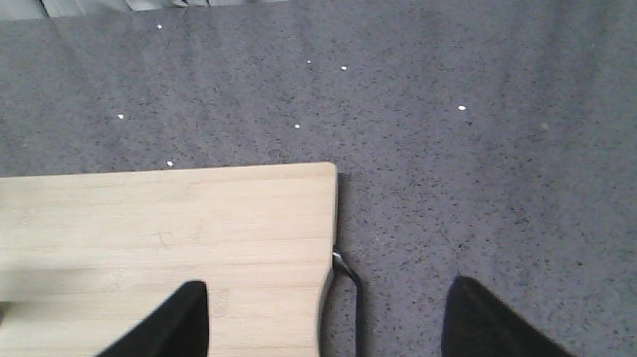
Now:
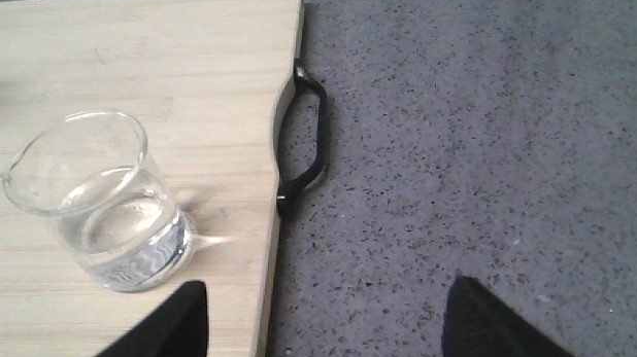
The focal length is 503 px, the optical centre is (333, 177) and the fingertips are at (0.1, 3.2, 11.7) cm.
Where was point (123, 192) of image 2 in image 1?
out of view
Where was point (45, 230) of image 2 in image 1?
out of view
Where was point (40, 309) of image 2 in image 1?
out of view
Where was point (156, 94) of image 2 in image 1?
[213, 285]
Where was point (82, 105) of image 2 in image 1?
[150, 296]
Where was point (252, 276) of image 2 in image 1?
out of view
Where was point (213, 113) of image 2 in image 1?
[264, 309]
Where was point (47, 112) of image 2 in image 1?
[119, 303]
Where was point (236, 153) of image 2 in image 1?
[285, 356]
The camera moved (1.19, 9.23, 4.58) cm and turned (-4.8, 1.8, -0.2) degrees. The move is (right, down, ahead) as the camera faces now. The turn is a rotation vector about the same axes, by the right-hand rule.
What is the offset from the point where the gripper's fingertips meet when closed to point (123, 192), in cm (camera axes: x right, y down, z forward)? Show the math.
In image 1: out of view, so can't triangulate
Depth by eye ≈ 17.3 cm
Right of the camera = (x − centre x) × depth ÷ focal length = (123 − 333) × 17.3 ÷ 503 = -7.2 cm
Down from the camera = (y − centre y) × depth ÷ focal length = (192 − 177) × 17.3 ÷ 503 = 0.5 cm
From the fingertips = (right, down, depth) − fingertips = (-7.2, 0.5, 17.3) − (0.1, 3.2, 11.7) = (-7.3, -2.7, 5.6) cm
If I closed now, would that point be between the fingertips? no
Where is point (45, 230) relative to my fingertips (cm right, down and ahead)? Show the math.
In image 1: out of view, so can't triangulate
Depth by eye ≈ 23.8 cm
Right of the camera ≈ -13.4 cm
Down from the camera ≈ 2.5 cm
From the fingertips = (right, down, depth) − fingertips = (-13.4, 2.5, 23.8) − (0.1, 3.2, 11.7) = (-13.5, -0.7, 12.1) cm
If I closed now, would that point be between the fingertips? no
